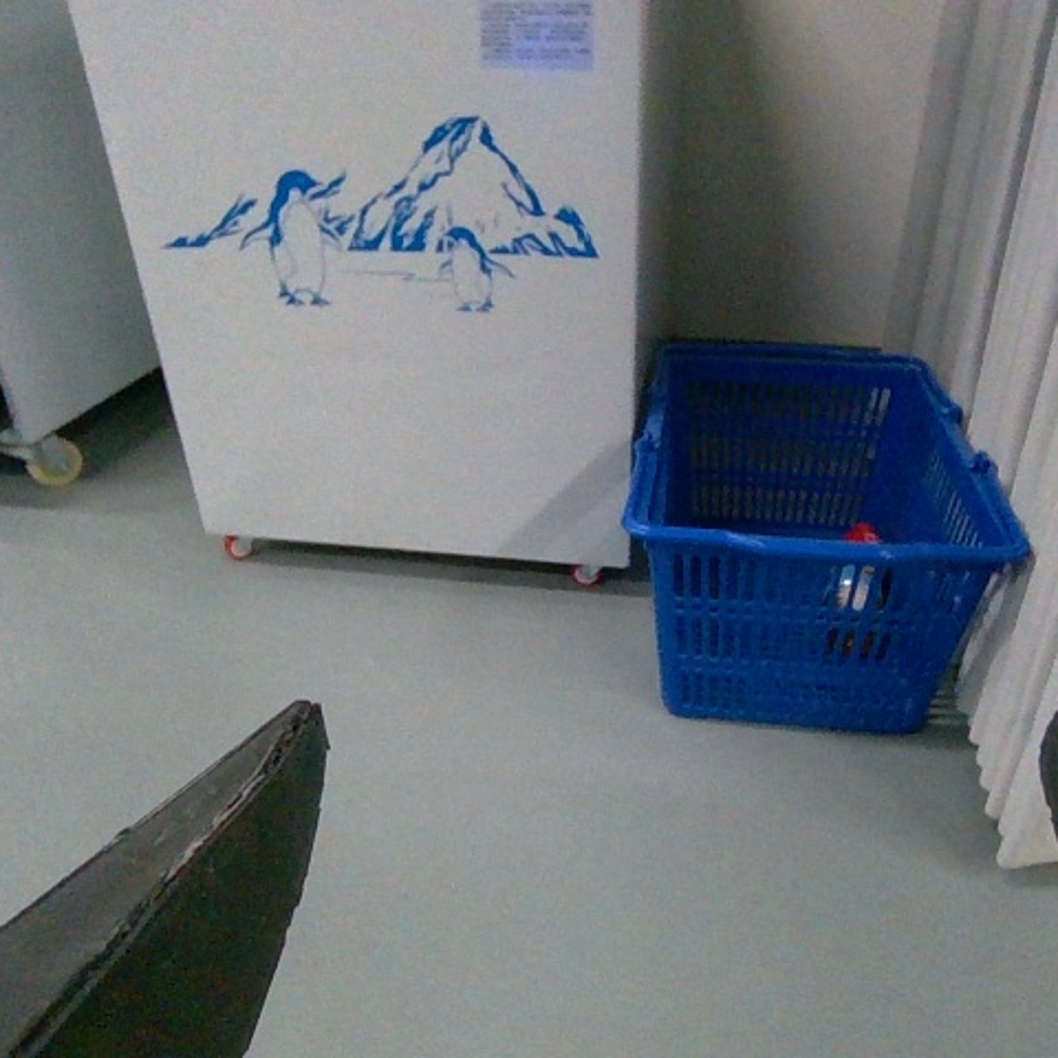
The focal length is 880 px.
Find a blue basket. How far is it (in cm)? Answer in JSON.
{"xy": [739, 638], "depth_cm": 82.0}
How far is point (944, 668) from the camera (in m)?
0.81
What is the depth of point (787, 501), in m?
1.10
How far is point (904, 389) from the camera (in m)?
1.00
